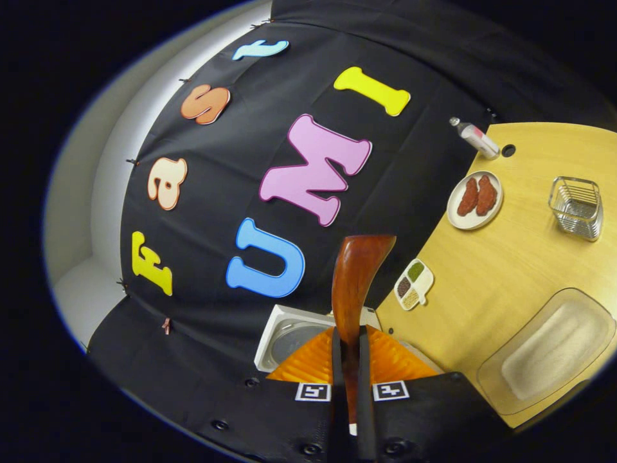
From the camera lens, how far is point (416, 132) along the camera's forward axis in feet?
1.985

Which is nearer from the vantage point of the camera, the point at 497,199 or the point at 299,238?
the point at 497,199

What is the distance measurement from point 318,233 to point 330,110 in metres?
0.516

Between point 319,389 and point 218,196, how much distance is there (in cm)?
79.0

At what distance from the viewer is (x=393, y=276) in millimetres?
772

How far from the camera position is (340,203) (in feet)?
2.330

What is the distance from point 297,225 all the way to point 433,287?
1.672 feet

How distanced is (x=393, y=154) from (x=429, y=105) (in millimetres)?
313

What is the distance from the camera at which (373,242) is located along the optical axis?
101mm

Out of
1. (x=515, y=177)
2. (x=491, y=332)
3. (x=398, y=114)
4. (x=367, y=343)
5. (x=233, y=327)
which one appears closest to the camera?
(x=367, y=343)

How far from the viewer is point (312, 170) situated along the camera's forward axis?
27.00 inches

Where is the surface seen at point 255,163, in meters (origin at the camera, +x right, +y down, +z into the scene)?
(-0.200, -0.276, 0.692)

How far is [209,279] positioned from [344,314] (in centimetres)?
87.1

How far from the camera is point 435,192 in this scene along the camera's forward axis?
0.659m

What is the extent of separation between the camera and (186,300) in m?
0.843

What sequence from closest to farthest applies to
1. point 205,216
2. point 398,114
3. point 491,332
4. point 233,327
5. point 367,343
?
1. point 367,343
2. point 491,332
3. point 398,114
4. point 205,216
5. point 233,327

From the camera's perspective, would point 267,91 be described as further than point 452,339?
Yes

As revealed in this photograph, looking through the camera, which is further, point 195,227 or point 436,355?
point 195,227

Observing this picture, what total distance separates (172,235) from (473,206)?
1137 mm

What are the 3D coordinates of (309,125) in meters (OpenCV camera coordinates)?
(-0.015, -0.424, 0.641)

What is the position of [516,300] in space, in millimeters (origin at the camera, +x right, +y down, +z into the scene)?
(385, 153, 215)

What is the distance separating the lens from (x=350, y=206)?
27.98 inches

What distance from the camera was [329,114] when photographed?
62.4 cm
